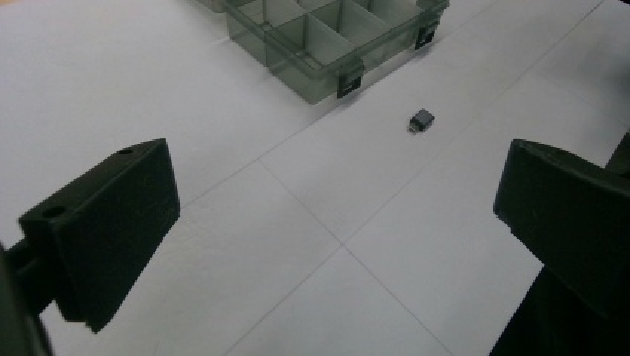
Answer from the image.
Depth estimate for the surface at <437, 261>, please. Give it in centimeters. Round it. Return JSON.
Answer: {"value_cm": 22}
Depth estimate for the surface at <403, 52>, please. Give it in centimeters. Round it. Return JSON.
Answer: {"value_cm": 34}
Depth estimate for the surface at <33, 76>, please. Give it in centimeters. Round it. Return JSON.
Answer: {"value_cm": 27}
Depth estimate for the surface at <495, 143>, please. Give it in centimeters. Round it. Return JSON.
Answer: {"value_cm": 29}
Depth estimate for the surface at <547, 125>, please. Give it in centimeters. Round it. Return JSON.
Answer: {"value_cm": 31}
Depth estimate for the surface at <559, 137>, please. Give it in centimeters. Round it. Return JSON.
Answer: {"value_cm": 30}
